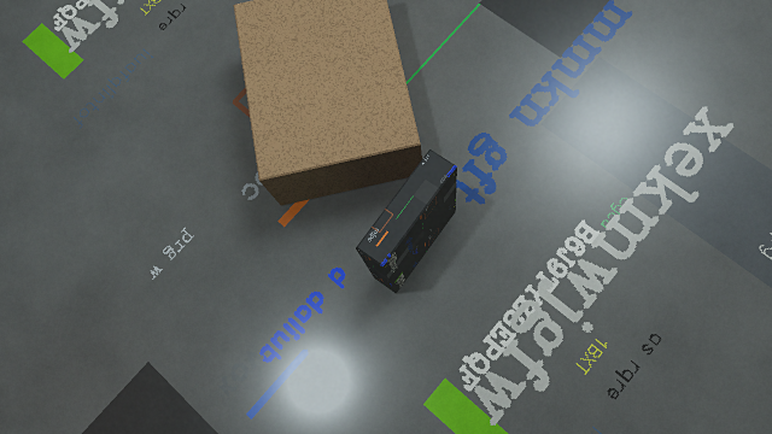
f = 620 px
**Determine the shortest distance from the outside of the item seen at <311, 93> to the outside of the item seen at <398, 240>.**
0.015 metres

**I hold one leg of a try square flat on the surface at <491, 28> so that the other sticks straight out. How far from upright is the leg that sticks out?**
0 degrees

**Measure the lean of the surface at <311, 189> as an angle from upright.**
0 degrees

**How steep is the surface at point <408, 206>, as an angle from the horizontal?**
0 degrees

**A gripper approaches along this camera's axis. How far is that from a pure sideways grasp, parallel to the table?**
73 degrees

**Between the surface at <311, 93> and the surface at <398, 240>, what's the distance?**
0.102 metres

